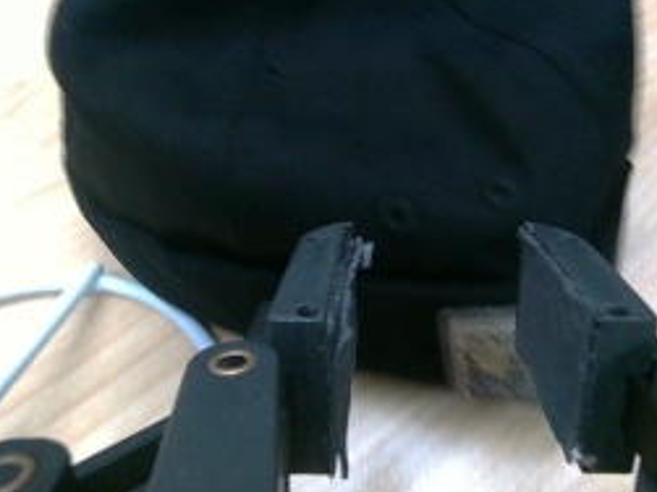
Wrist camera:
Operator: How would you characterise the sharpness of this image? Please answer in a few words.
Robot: Somewhat blurry overall
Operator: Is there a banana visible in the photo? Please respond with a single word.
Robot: No
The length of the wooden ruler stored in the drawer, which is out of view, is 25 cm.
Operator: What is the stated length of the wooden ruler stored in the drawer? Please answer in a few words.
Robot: 25 cm
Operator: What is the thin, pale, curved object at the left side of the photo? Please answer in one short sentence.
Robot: It appears to be a light-coloured cable or cord.
Operator: how far away is the surface at (647, 192) from the camera in this shot
Robot: About 7.3 inches
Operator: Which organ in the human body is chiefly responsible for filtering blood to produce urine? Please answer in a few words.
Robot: The kidneys
Operator: Range to the surface at (611, 119)?
Robot: About 4.9 inches
